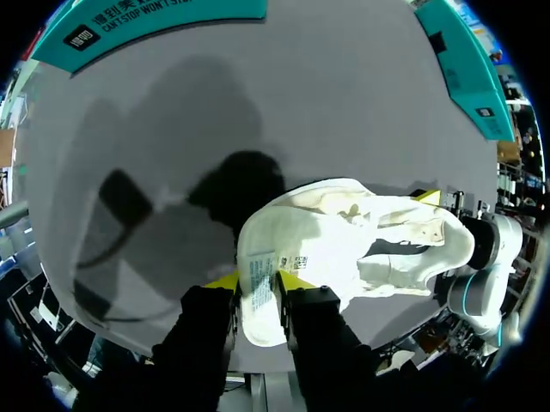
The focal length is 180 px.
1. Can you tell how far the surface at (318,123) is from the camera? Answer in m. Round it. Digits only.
0.18
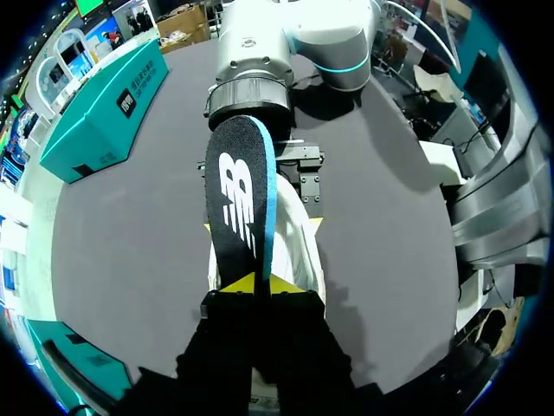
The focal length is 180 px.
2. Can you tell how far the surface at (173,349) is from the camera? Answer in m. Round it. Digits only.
0.17
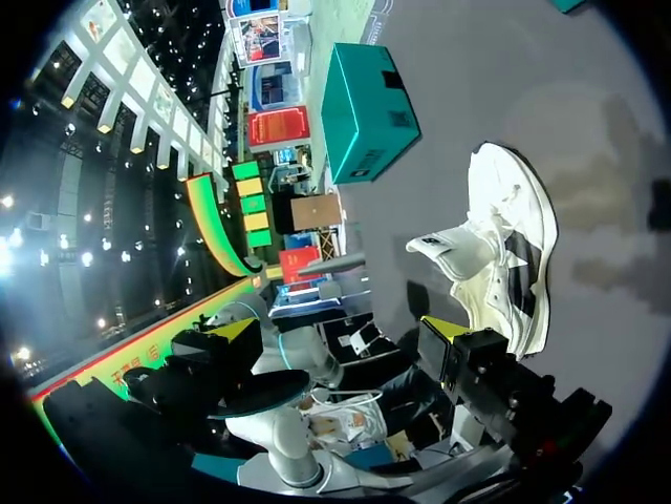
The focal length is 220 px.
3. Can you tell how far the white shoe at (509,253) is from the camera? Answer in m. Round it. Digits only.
0.18
